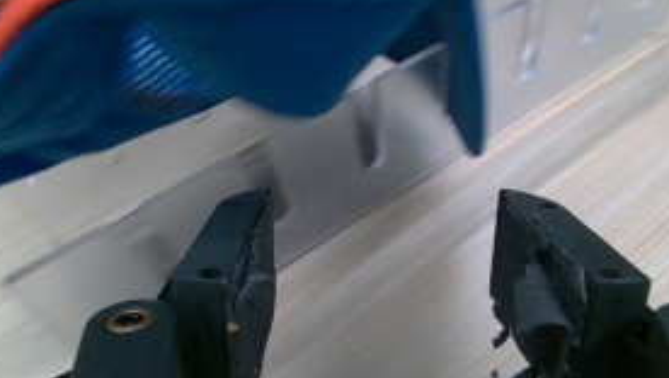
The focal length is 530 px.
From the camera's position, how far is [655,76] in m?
0.25

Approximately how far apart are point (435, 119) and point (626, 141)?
0.10 metres

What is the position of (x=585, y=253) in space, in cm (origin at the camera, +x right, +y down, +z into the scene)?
(3.9, 1.0, 8.0)

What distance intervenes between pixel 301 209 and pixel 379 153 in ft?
0.11

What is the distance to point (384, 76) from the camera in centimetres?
16.3

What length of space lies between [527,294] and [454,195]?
134 mm

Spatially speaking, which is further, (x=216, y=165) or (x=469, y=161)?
(x=469, y=161)

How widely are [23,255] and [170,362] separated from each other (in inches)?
7.57

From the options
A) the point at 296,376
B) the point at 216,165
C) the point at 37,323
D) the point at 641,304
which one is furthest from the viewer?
the point at 37,323

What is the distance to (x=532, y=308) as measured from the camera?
83mm

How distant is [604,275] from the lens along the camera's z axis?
0.246 ft

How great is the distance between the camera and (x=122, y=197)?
218mm

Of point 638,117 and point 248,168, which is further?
point 638,117

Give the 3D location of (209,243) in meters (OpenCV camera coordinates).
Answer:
(-0.020, 0.009, 0.083)

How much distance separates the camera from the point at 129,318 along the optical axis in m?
0.07

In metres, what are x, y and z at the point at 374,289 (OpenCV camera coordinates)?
(0.015, 0.038, 0.195)

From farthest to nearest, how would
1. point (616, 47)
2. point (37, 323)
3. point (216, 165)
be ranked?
point (616, 47)
point (37, 323)
point (216, 165)

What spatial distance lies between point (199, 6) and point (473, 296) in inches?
5.84

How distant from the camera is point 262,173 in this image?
0.526 feet

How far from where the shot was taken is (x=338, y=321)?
7.40 inches

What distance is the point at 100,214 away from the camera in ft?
0.71

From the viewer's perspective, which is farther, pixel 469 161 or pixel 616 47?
pixel 616 47

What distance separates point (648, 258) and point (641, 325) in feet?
0.46
